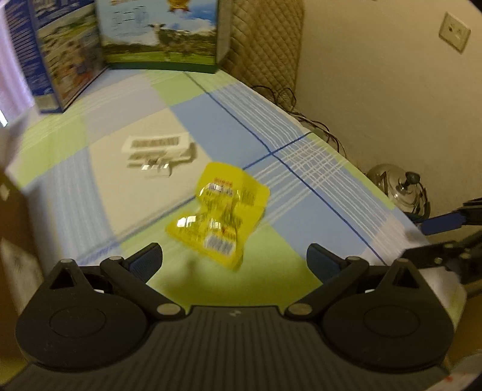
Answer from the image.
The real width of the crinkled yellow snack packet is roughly 0.069 metres.
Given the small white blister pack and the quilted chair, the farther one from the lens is the quilted chair.
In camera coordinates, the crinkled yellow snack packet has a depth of 0.222 metres.
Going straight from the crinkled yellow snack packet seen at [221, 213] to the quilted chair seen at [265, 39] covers 0.632 metres.
